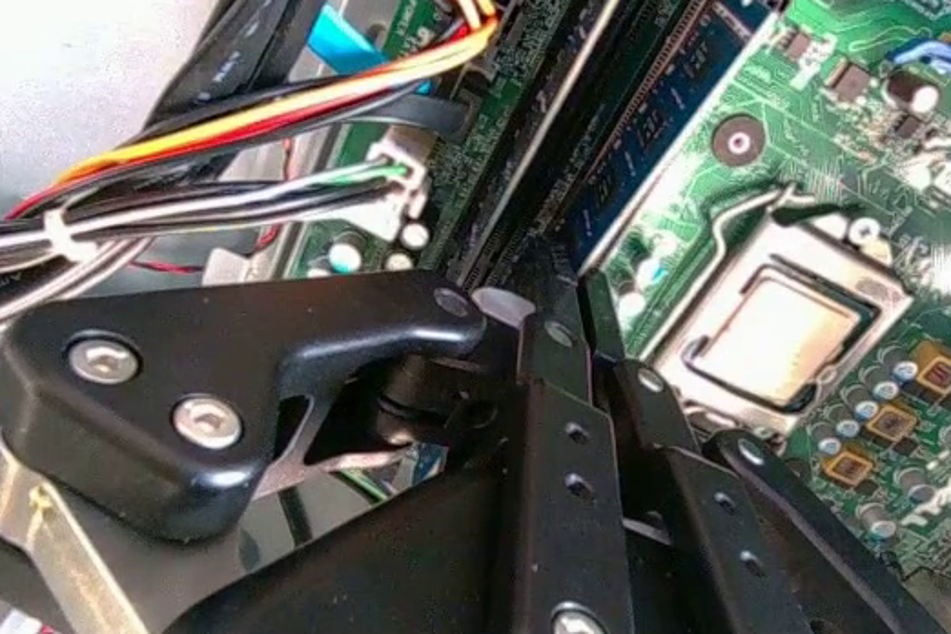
<question>Can the hand, opened 30mm, get around the processor socket seen at <756, 345>?</question>
<answer>No.</answer>
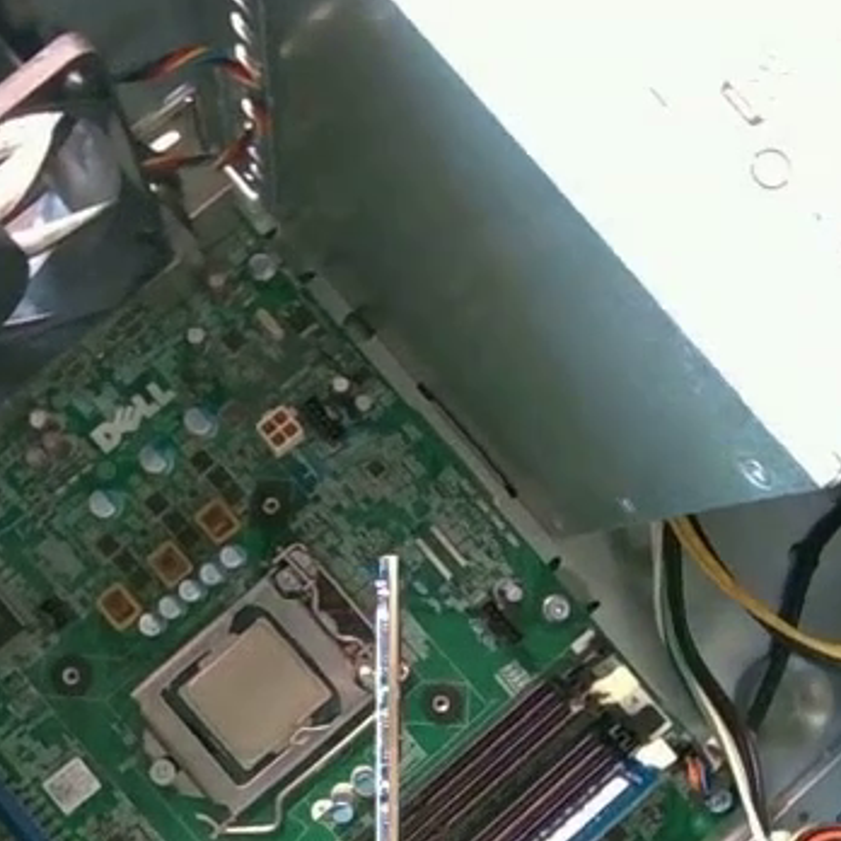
<question>Can the hand, opened 30mm, get around the CPU socket seen at <250, 704>?</question>
<answer>No.</answer>
